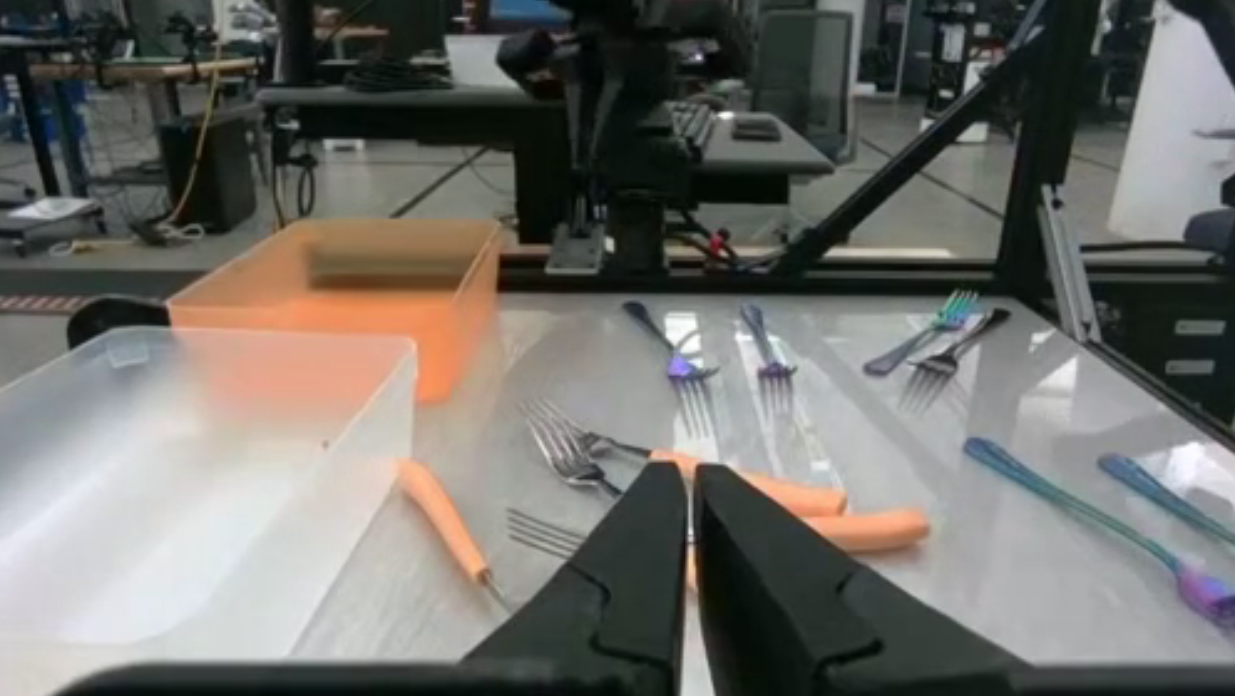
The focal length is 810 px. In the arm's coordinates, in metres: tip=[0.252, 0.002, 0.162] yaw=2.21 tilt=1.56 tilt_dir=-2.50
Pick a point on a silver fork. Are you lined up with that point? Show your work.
Silver fork: pixel (567, 458)
Going straight down, the gripper lands: below the picture
Offset right in the picture ≈ -0.038 m
Offset up in the picture ≈ 0.334 m
Picture right, in the arm's axes = (cos(yaw), sin(yaw)) = (cos(2.21), sin(2.21)) = (-0.597, 0.803)
Picture up, in the arm's axes = (-sin(yaw), cos(yaw)) = (-0.803, -0.597)
Move = offset right × picture right + offset up × picture up = -0.038 × (-0.597, 0.803) + 0.334 × (-0.803, -0.597) = (-0.246, -0.230) m
New position = tip + move = (0.252, 0.002) + (-0.246, -0.230) = (0.006, -0.228) m
Length of the move = √((-0.246)² + (-0.230)²) = 0.337 m
Lined up (within 0.02 m)? 0.337 ≥ 0.02, so no
